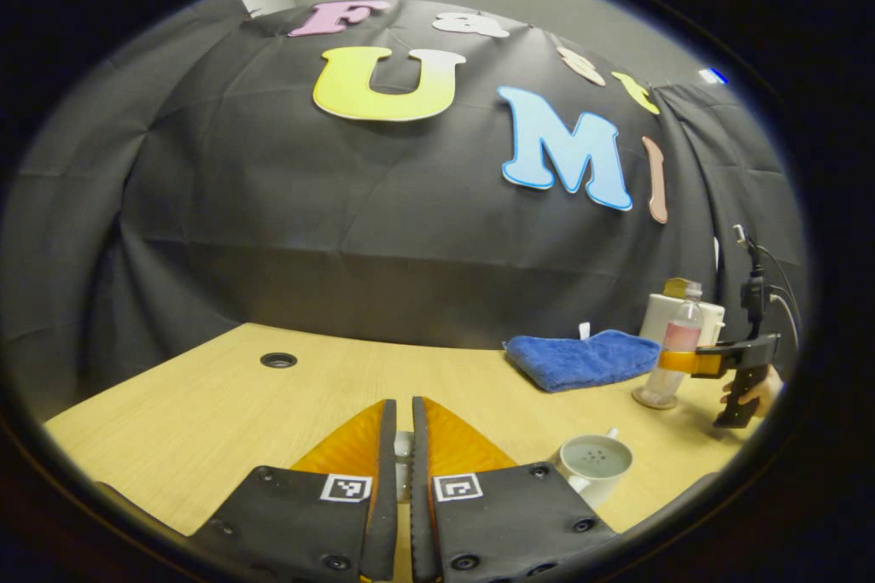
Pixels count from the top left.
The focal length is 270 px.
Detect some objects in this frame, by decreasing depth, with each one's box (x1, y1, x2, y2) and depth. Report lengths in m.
1. blue letter M: [497, 86, 632, 211]; 0.473 m
2. blue towel: [505, 329, 662, 393]; 0.404 m

